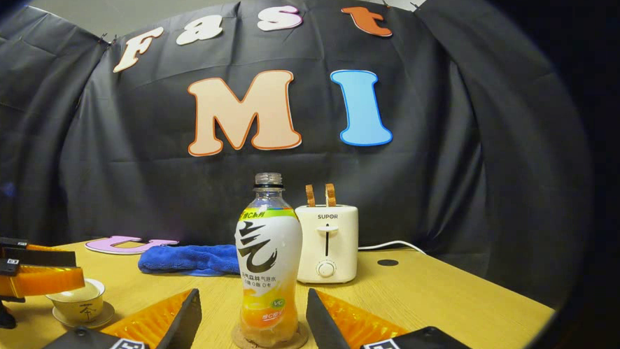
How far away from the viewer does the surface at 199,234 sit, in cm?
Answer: Roughly 68.3 centimeters.
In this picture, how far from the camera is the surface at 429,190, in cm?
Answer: I'd say 72.7 centimeters.
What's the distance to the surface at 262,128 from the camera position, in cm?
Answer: It's roughly 70.5 centimeters from the lens.
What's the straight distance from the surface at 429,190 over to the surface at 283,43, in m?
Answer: That's roughly 0.820 meters.
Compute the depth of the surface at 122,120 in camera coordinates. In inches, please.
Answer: It's 26.9 inches away.
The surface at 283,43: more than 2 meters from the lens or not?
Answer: no
